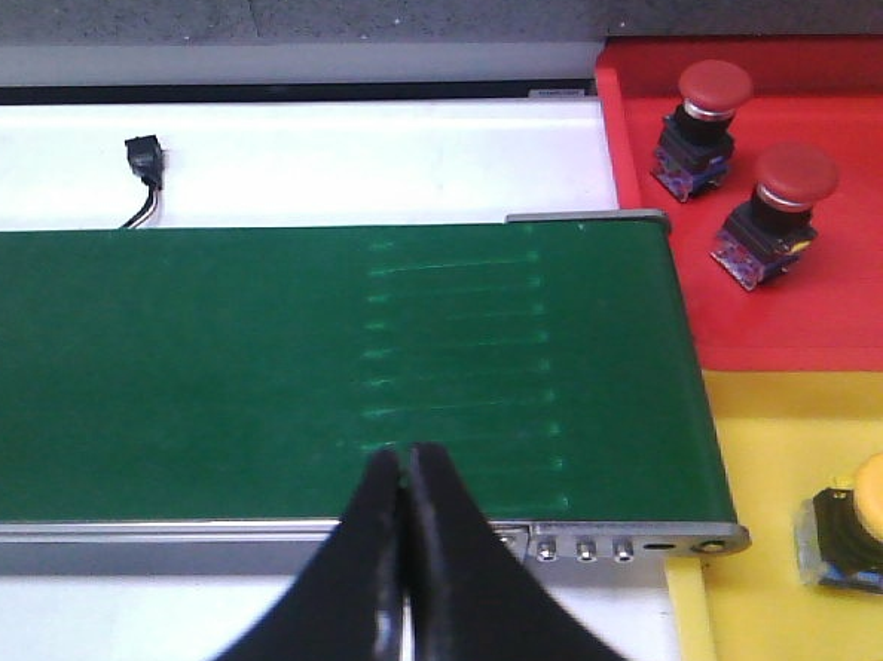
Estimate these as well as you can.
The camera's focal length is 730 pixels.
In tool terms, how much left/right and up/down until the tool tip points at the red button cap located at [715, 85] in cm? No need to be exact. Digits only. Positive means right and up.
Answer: [16, 4]
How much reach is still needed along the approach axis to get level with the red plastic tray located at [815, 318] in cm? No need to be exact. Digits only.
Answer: 27
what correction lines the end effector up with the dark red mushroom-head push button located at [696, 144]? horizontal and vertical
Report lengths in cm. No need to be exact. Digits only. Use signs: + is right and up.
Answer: [16, 1]
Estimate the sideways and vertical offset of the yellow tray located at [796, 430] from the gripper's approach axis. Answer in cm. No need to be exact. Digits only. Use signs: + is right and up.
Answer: [19, -11]
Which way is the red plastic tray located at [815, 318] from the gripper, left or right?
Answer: right
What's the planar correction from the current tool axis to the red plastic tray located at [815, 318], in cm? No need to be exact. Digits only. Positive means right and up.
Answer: [22, -7]
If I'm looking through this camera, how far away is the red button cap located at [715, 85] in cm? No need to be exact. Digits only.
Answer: 39
